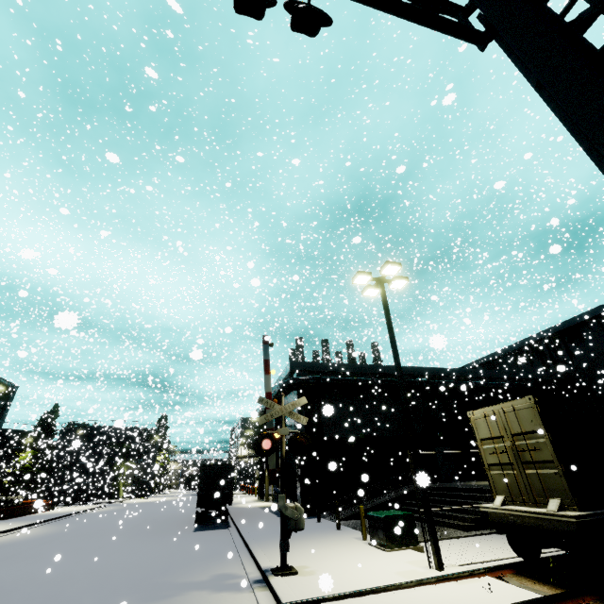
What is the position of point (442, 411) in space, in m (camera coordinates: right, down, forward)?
(12.52, 9.82, 26.98)

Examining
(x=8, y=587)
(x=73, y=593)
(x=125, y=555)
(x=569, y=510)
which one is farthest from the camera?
(x=125, y=555)

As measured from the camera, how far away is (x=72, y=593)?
9.00 m

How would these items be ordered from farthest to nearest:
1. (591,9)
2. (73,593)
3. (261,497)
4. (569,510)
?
1. (261,497)
2. (73,593)
3. (569,510)
4. (591,9)

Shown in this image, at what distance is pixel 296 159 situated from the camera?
526 centimetres

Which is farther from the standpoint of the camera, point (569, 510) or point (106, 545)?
point (106, 545)

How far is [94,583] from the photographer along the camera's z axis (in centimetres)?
975

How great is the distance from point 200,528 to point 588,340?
39696 mm

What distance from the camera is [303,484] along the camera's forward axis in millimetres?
21172

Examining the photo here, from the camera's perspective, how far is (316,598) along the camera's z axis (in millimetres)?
6699

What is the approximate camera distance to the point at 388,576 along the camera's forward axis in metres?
8.21

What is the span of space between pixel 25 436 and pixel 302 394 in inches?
2568

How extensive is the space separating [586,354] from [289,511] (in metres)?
37.2

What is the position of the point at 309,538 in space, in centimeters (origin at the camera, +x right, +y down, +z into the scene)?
(32, 1059, 1352)

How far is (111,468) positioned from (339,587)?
63874 mm

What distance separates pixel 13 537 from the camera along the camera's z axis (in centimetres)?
1978

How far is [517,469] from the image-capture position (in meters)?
8.54

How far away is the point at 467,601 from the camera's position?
6441mm

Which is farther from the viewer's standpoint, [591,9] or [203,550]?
[203,550]

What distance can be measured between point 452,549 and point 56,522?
3331 cm

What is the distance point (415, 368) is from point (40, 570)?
26.4 metres

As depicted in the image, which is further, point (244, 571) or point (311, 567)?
point (244, 571)

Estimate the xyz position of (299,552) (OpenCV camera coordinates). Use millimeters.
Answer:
(-87, 9256, 11156)
